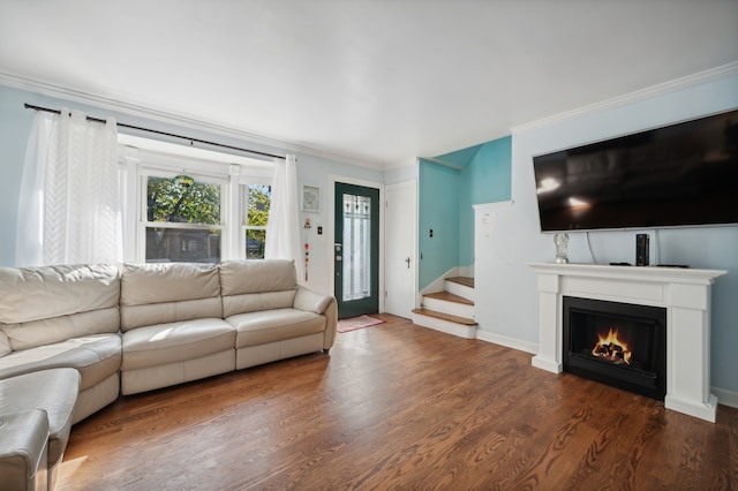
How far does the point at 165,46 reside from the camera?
2047 millimetres

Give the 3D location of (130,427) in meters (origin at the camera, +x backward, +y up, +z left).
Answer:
(-1.93, -1.14, 1.50)

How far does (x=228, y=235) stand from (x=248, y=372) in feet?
5.82

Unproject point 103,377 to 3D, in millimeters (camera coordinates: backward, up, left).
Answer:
(-2033, -874, 1759)

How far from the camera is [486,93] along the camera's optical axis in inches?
104

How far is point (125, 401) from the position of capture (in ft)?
7.36

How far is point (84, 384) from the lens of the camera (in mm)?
1889

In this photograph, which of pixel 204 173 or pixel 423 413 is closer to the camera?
pixel 423 413

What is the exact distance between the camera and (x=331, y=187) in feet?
14.6

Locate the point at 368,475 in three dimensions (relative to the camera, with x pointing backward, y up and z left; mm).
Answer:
(-1544, -1156, 3)

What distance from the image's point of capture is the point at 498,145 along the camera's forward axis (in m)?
4.56

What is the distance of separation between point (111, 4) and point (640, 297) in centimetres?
400

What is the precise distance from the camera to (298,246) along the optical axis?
12.9 ft

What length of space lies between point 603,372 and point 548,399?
682mm

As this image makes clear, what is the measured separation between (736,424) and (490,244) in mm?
2225

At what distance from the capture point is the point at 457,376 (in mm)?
2711

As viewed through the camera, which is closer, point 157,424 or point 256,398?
point 157,424

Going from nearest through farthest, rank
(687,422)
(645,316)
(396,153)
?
(687,422), (645,316), (396,153)

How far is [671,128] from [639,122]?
33cm

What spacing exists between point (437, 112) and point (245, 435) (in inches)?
121

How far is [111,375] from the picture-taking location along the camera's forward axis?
84.0 inches

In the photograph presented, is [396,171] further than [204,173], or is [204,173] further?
[396,171]

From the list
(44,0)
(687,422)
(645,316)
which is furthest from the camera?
(645,316)
